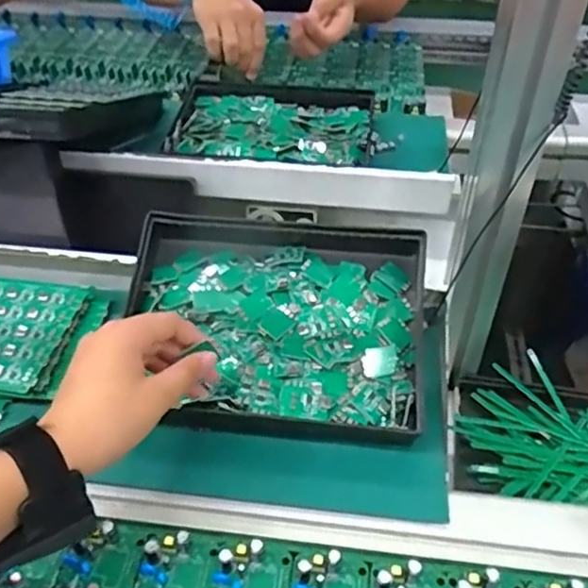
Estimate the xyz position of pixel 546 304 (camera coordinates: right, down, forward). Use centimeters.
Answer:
(53.5, 2.2, 136.9)

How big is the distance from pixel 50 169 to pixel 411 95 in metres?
0.48

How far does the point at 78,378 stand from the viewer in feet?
1.17

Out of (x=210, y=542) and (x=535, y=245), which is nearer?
(x=210, y=542)

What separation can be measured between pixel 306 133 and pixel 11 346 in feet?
1.30

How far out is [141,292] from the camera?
0.51 metres

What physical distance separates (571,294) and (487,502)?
3.467ft

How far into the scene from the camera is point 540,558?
407 mm

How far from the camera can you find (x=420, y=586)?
0.40 metres

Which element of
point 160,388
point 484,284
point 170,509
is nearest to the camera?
point 160,388

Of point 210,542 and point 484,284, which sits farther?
point 484,284

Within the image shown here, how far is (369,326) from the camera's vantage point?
490 millimetres

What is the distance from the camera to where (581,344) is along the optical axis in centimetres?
145.9

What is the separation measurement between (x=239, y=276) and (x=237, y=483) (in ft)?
0.54

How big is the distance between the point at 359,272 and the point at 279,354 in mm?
101

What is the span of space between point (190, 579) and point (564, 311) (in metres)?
1.19

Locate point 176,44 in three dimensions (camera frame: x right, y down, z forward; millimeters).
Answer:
(-179, -382, 990)

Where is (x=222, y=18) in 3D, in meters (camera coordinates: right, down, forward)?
(-0.090, -0.347, 0.814)

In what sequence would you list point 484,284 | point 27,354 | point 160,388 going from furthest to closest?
1. point 484,284
2. point 27,354
3. point 160,388

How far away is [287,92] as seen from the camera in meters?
0.81

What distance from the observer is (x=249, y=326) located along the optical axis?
49.0 cm

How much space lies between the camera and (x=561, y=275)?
132.4cm

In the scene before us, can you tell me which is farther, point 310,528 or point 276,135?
point 276,135
